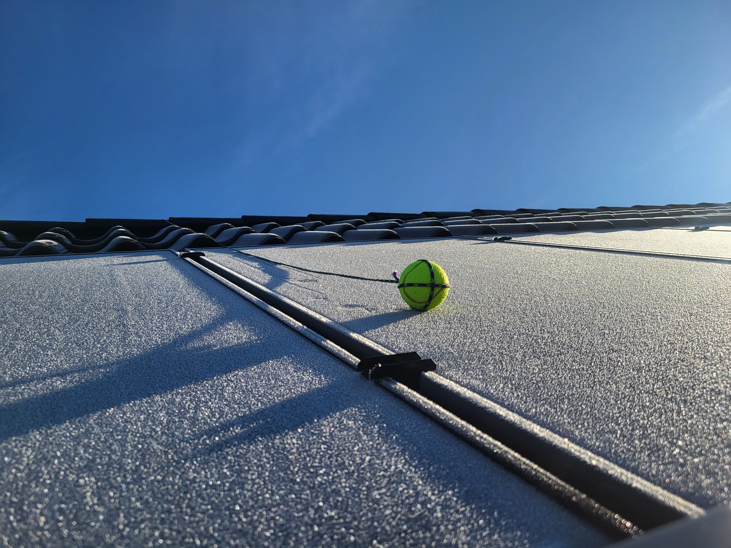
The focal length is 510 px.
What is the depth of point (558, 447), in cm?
37.0
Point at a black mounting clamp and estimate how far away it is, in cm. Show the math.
Location: (396, 367)
Edge pixels: (357, 367), (436, 367)
Size in the image = 436 - 357 = 79 px
Physical size ~ 7.4 cm
Distance = focal length * physical size / size in the image = 510 * 7.4 / 79 = 47.8 cm
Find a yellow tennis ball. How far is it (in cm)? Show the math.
Location: (423, 285)
Edge pixels: (415, 262), (432, 308)
Size in the image = sqrt((432 - 415)**2 + (308 - 262)**2) = 49 px
Physical size ~ 6.6 cm
Distance = focal length * physical size / size in the image = 510 * 6.6 / 49 = 68.7 cm
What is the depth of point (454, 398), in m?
0.434
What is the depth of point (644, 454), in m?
0.369
